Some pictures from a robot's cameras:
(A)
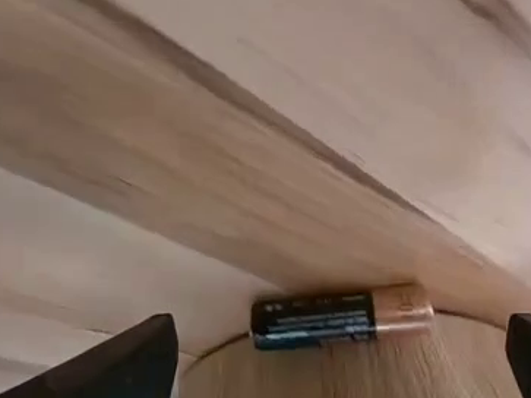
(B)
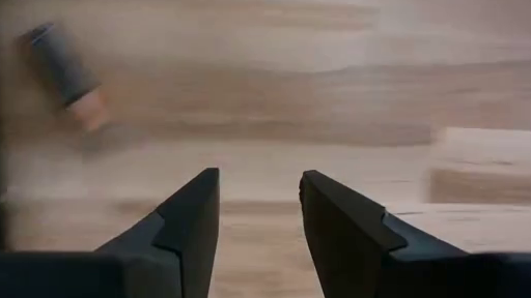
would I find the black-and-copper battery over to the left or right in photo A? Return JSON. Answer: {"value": "right"}
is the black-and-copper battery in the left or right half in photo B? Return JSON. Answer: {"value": "left"}
